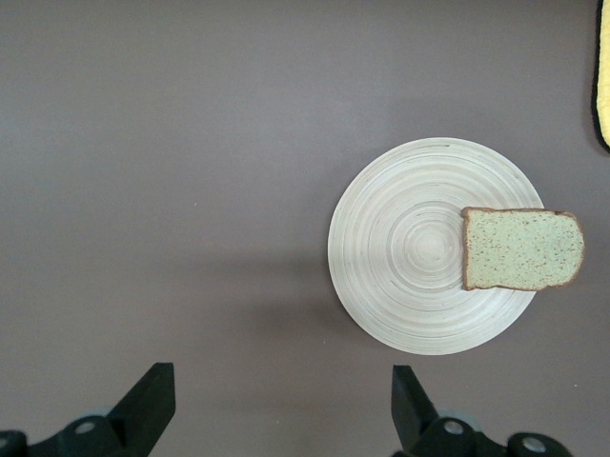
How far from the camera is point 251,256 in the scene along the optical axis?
54.4 centimetres

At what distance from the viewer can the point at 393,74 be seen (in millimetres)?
508

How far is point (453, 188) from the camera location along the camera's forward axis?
1.664 feet

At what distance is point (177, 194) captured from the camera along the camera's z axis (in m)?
0.535

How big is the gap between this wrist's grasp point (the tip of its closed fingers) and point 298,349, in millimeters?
414

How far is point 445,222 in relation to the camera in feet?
1.712

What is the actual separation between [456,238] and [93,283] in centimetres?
54.0

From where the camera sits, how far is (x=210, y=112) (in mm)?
519

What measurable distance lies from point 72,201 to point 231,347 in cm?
31.9

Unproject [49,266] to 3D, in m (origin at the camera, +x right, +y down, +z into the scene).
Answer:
(-0.391, 0.051, 0.553)

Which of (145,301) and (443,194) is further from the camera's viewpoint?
(145,301)

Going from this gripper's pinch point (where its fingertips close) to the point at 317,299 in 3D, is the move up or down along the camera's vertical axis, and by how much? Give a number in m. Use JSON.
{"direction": "down", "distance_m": 0.038}

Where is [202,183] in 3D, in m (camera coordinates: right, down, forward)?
(-0.152, -0.071, 0.532)

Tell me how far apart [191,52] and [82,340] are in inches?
18.12

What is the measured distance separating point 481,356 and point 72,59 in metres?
0.737

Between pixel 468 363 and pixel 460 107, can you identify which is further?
pixel 468 363

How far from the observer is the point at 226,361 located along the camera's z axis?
56.5cm

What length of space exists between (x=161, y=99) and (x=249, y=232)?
225 mm

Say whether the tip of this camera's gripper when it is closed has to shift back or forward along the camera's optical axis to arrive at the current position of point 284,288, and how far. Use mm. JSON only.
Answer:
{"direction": "forward", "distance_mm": 386}

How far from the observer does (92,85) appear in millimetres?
518

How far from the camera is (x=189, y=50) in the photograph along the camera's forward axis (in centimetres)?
50.9

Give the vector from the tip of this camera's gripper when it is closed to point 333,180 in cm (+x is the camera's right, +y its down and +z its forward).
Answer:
(4.6, -13.7, 36.6)

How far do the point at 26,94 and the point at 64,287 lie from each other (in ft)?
0.929

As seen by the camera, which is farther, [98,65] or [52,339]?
[52,339]

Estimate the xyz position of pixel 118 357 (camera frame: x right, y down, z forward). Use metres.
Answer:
(-0.294, 0.194, 0.568)
